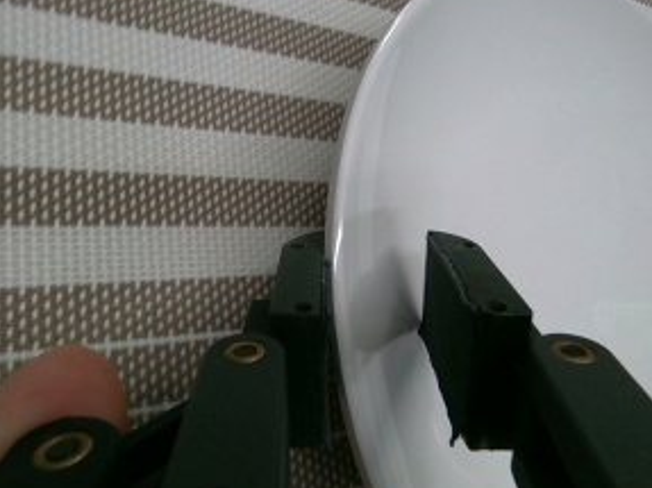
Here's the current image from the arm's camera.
Input: distance the plate at (589,203) and pixel (23,427)
Answer in centimetres. Format: JSON
Output: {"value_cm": 16.1}
Input: Determine whether pixel (326,405) is positioned at a distance of less than 20 centimeters from the camera. Format: JSON
Output: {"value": true}
Input: The plate at (589,203) or pixel (17,234), farther from camera? Format: JSON
Output: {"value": "plate at (589,203)"}
Input: How far apart are pixel (160,189) and pixel (128,46) in real space, point to point (centimetres)? Format: JSON
Output: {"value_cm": 3.3}
Input: Which one is closer to the lens, pixel (194,80) or pixel (23,427), in this image? Format: JSON
Output: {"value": "pixel (23,427)"}
Input: Let me know the depth of pixel (191,234). Answer in centimetres. Format: JSON
Output: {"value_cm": 10.6}
Input: Distance of pixel (128,46) from the lens (centimetres)? Format: JSON
Output: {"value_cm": 10.8}
Input: Checking: how far is pixel (160,189) from my camera right now (centimetres)? Format: JSON
Output: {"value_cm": 10.5}
